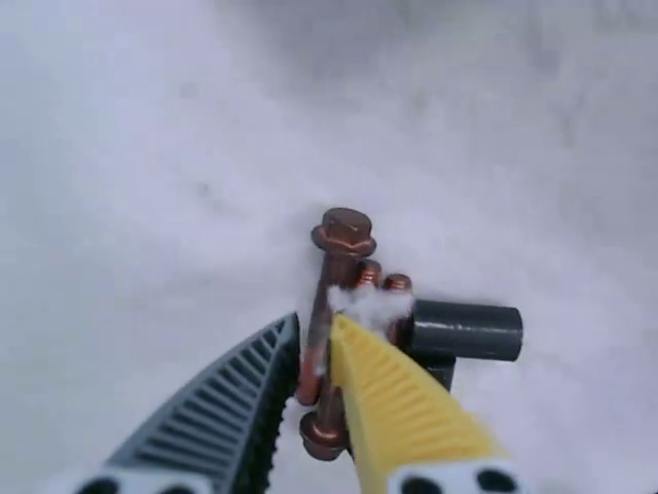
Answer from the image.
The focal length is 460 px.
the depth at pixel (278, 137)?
Maybe 148 mm.

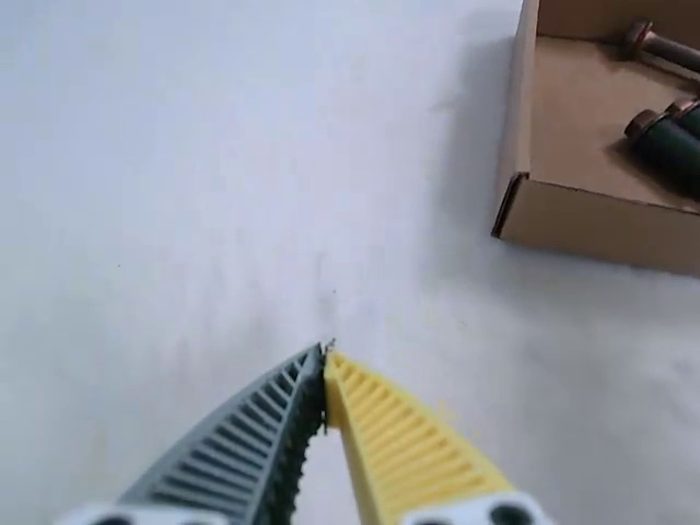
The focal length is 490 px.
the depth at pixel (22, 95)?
Maybe 295 mm.

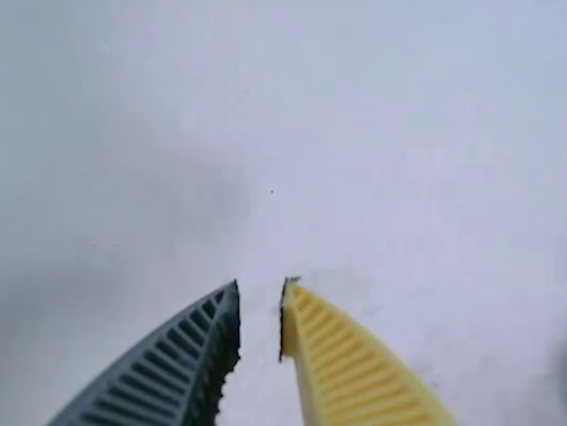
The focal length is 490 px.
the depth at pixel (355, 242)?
Maybe 203 mm.

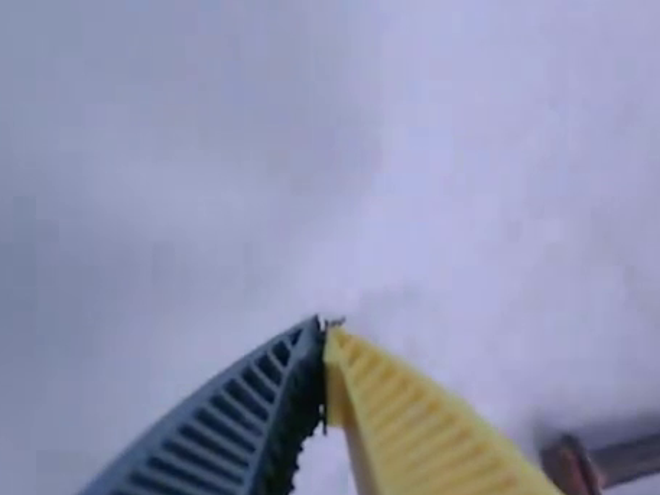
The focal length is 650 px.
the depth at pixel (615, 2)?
Maybe 139 mm.

